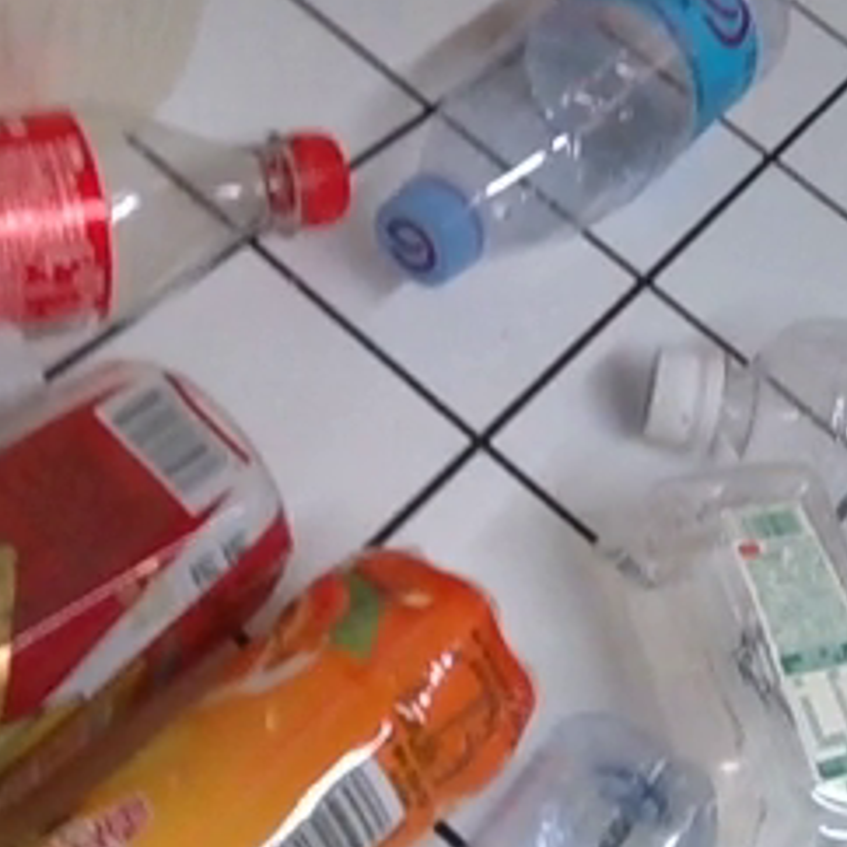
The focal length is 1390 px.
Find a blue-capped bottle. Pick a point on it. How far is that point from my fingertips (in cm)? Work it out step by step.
Where the fingertips would meet: pixel (475, 792), depth ≈ 9.4 cm
Blue-capped bottle: pixel (645, 54), depth ≈ 46.2 cm
Ahead = object depth − fingertip depth = 46.2 − 9.4 = 36.8 cm
Right of the fingertips ≈ 6.2 cm
Down from the fingertips ≈ -11.2 cm
Total distance = √(ahead² + right² + down²) = √(36.8² + 6.2² + (-11.2)²) = 39.0 cm
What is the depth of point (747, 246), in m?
0.518
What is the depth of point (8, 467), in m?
0.306
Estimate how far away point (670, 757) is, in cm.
32.9
